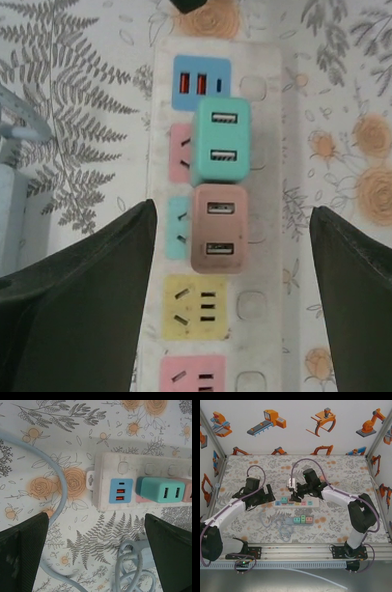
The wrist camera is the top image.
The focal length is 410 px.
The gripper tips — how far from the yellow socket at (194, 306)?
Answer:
It's 4 in.
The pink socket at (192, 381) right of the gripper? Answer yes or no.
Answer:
No.
